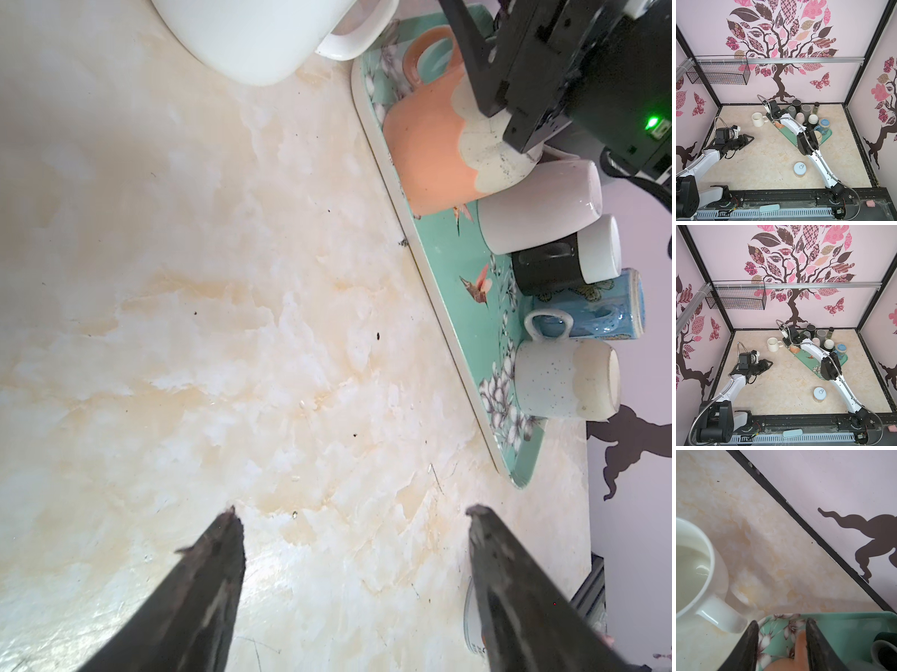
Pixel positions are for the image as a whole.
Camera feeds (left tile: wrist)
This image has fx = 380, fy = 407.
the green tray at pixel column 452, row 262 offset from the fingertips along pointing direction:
28 cm
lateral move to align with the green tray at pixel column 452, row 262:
right 10 cm
